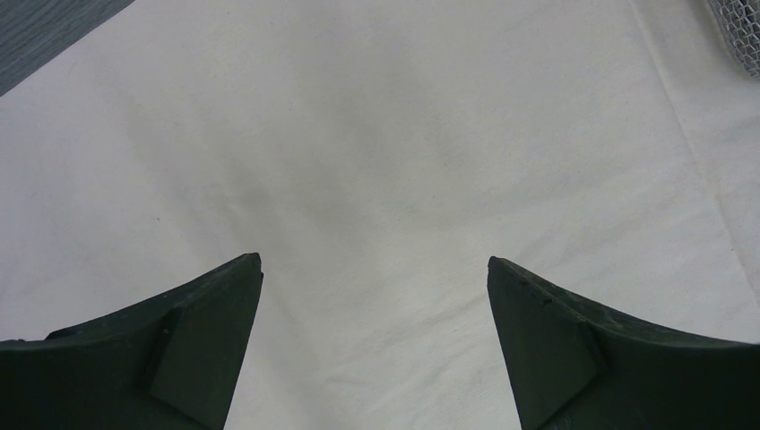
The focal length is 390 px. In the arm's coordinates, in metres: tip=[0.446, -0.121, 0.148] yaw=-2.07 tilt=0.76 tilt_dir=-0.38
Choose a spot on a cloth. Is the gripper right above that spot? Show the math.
Cloth: pixel (381, 141)
Going straight down, the gripper lands at: (395, 222)
Offset right in the picture ≈ -0.010 m
Offset up in the picture ≈ 0.056 m
Picture right, in the arm's axes = (cos(yaw), sin(yaw)) = (cos(-2.07), sin(-2.07)) = (-0.479, -0.878)
Picture up, in the arm's axes = (-sin(yaw), cos(yaw)) = (0.878, -0.479)
Move = offset right * picture right + offset up * picture up = -0.010 * (-0.479, -0.878) + 0.056 * (0.878, -0.479) = (0.054, -0.018) m
Target = tip + move = (0.446, -0.121) + (0.054, -0.018) = (0.500, -0.139) m
Length of the move = sqrt(0.054^2 + (-0.018)^2) = 0.057 m
Lined up (within 0.02 m)? 0.057 >= 0.02, so no
